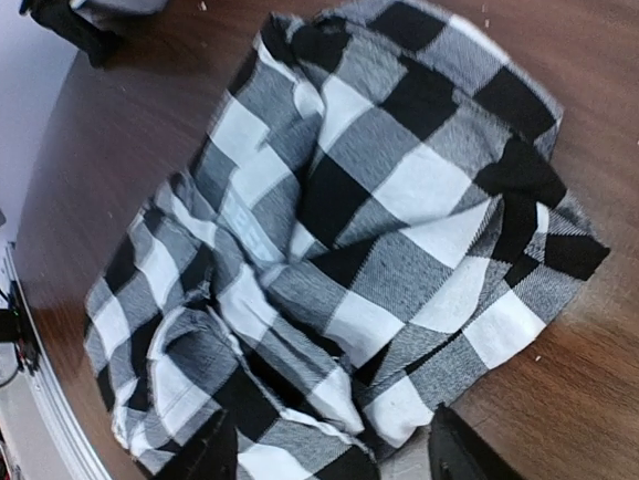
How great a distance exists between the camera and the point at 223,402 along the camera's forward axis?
0.197m

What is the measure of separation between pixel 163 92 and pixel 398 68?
0.811 feet

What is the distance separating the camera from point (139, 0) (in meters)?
0.328

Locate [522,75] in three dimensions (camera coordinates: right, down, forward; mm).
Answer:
(99, -80, 152)

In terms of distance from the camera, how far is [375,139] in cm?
19.6

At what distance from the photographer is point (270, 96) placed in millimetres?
230

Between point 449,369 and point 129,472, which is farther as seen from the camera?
point 129,472

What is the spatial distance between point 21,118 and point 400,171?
0.692 metres

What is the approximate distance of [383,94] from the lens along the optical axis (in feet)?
0.650

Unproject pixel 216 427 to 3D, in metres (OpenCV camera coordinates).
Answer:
(-0.026, 0.047, 0.084)

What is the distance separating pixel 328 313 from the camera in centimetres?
19.0

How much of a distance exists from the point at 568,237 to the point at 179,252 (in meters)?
0.242

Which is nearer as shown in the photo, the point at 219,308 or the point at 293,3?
the point at 219,308

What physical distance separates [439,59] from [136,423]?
0.299 meters

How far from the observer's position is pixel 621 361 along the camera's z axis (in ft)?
0.444

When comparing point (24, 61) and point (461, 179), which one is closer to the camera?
point (461, 179)

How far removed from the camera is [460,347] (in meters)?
0.167
